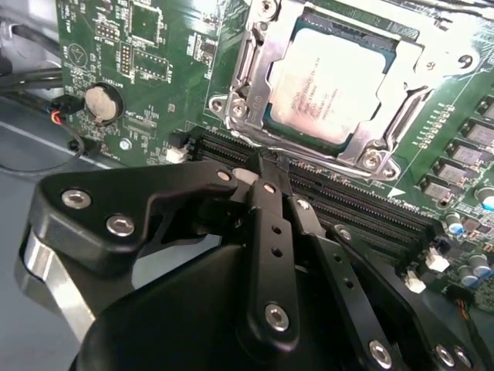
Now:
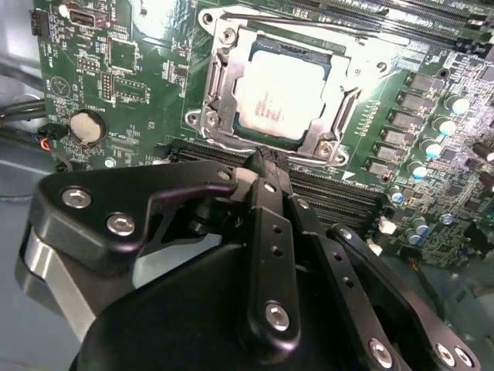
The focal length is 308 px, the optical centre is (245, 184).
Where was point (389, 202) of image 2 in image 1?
[443, 231]
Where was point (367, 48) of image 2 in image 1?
[450, 34]
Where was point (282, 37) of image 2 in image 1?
[337, 13]
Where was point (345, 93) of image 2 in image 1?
[409, 92]
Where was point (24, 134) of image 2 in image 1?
[44, 104]
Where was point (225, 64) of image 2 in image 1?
[261, 43]
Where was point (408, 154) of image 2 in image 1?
[480, 178]
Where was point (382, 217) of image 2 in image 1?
[432, 249]
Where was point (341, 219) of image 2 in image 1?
[380, 243]
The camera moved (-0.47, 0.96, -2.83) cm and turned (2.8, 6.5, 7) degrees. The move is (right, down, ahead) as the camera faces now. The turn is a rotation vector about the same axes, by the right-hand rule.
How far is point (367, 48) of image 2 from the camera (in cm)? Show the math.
Same point in image 1: (450, 34)
Lens distortion: small
With the camera's turn undone = (450, 34) rotated by (-2.8, -6.5, -7) degrees = (382, 41)
Parallax in x = 382 - 367 = 15 px
Pixels from centre = 382 - 245 = 137 px
Depth = (focal length * move right - pixels from centre * move ahead) / parallax = (308 * (-0.47) - 137 * (-2.83)) / 15 = (-144.76 - (-387.71)) / 15 = 242.95 / 15 = 16.2 cm
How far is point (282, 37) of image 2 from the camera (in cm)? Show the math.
Same point in image 1: (337, 13)
Lens distortion: small
With the camera's turn undone = (337, 13) rotated by (-2.8, -6.5, -7) degrees = (279, 28)
Parallax in y = 28 - 37 = -9 px, too small to triangulate
Estimated depth ~ 15.5 cm
